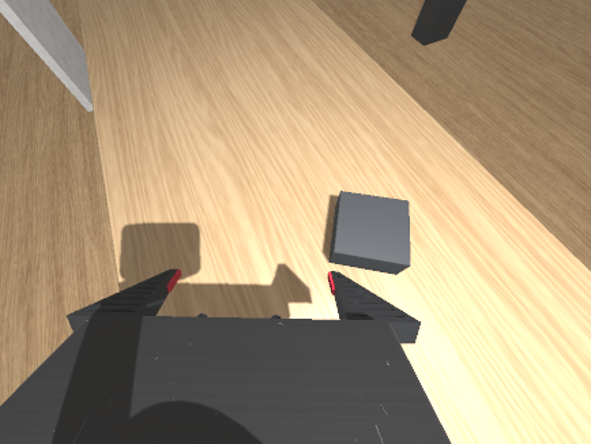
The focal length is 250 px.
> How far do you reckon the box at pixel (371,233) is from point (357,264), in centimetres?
approx. 4.4 centimetres
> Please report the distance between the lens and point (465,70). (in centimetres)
approx. 190.9 centimetres
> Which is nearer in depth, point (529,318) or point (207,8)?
point (529,318)
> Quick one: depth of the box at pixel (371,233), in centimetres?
approx. 29.9 centimetres
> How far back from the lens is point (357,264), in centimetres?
approx. 31.3 centimetres
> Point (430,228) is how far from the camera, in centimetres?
approx. 35.2 centimetres
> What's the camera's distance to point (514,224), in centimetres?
approx. 35.8 centimetres
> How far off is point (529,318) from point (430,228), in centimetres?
approx. 14.2 centimetres
